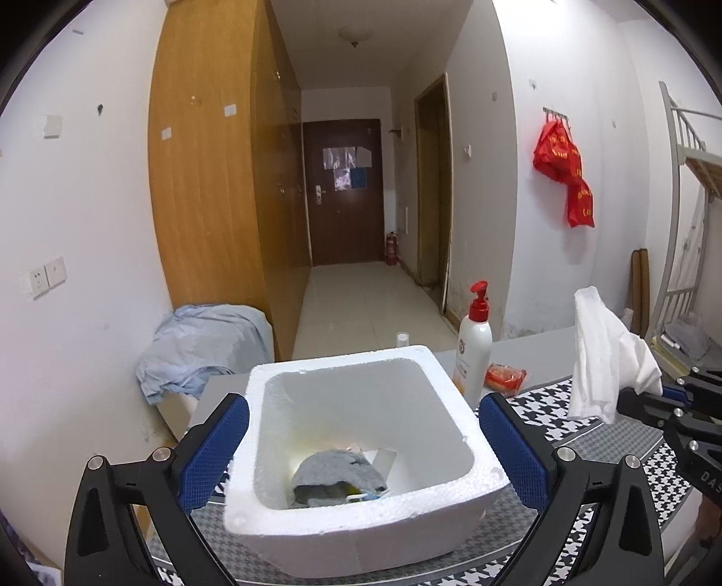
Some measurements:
Of the two, the spot at (431, 511) and the spot at (560, 246), the farther is the spot at (560, 246).
The z-distance from the camera to the spot at (446, 390) is 22 centimeters.
From where the picture was taken, the spot at (579, 191) is about 106 centimeters away.
The camera depth at the spot at (321, 266) is 382 centimeters.
